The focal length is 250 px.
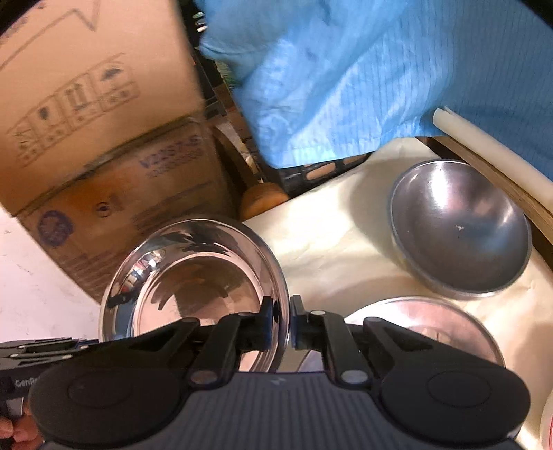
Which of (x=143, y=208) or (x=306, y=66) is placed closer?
(x=306, y=66)

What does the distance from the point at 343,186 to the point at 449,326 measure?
17.0cm

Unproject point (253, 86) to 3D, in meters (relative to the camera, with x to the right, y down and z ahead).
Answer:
(-0.018, -0.110, 0.160)

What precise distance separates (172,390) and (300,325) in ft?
0.21

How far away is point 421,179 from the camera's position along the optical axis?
19.8 cm

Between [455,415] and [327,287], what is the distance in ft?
0.56

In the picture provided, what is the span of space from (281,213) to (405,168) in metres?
0.14

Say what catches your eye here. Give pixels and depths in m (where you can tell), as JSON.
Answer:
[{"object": "cream cloth", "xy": [331, 242], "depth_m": 0.227}, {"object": "white tube", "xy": [490, 149], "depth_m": 0.138}, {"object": "dull steel bowl", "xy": [460, 225]}]

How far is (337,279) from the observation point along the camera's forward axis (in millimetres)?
208

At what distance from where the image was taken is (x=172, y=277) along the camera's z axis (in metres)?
0.19

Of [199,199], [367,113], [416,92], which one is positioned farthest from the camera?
[199,199]

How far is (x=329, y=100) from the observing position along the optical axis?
0.653 ft

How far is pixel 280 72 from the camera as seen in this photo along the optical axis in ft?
0.49

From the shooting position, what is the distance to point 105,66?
100mm

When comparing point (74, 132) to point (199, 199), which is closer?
point (74, 132)

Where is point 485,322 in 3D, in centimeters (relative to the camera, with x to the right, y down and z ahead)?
(16.4, 6.4, 14.8)

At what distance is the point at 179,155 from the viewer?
0.21m

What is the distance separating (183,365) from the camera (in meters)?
0.07
